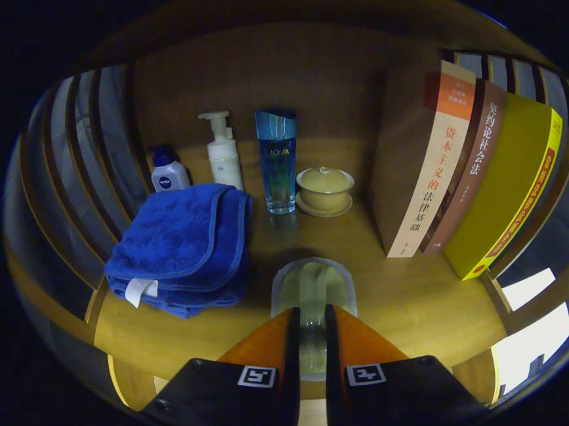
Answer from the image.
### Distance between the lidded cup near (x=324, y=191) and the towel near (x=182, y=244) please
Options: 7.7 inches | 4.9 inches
7.7 inches

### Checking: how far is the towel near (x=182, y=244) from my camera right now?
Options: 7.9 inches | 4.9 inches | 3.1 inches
7.9 inches

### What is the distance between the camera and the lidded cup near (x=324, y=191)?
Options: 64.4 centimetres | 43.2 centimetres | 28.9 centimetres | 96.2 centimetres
28.9 centimetres

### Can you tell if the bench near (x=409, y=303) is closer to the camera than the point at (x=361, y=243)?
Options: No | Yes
Yes

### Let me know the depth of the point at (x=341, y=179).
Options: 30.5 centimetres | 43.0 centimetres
30.5 centimetres

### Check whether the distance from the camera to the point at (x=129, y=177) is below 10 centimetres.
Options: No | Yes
No

